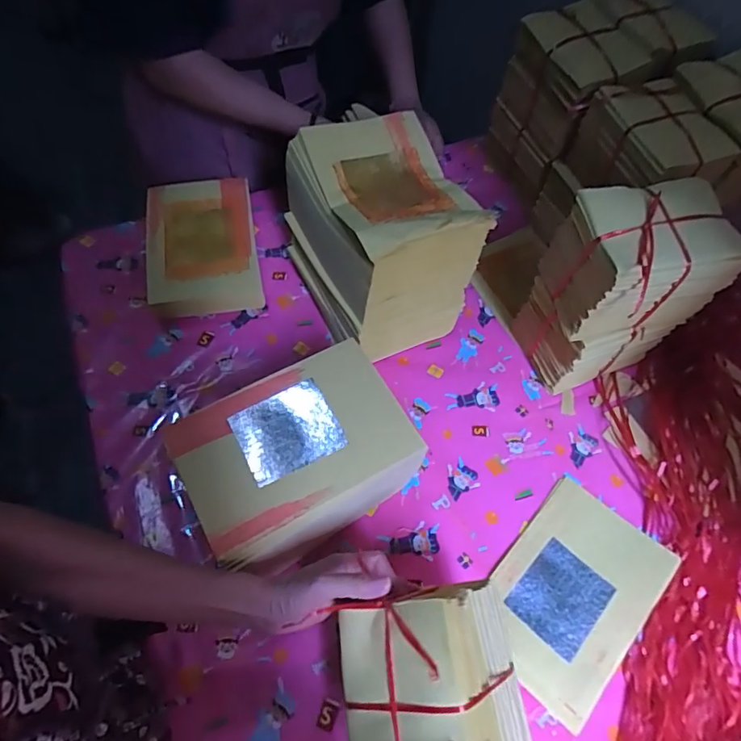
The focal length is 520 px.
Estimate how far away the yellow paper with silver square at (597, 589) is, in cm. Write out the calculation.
Edge pixels: (634, 526), (521, 685)
Real size ≈ 22.8 cm
Size in pixels = √((634 - 521)² + (685 - 526)²) = 195 px
Depth = focal length × real size / size in pixels = 520 × 22.8 / 195 = 60.8 cm
